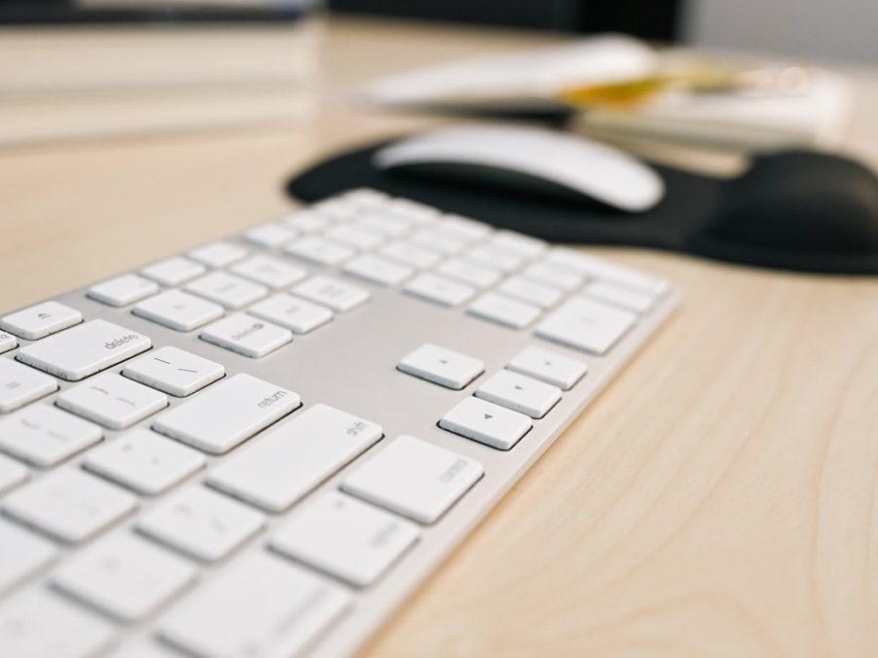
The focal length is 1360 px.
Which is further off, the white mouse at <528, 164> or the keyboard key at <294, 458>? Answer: white mouse
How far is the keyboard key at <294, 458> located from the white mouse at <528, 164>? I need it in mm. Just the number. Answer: 234
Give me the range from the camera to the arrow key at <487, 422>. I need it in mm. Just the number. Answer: 310
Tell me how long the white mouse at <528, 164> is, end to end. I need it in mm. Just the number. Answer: 106
